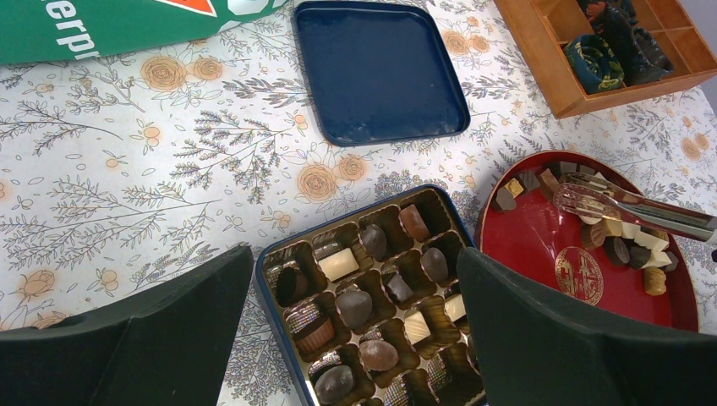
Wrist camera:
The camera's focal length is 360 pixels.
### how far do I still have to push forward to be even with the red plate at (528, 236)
About 16.0 centimeters, forward only.

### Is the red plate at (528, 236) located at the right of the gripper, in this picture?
Yes.

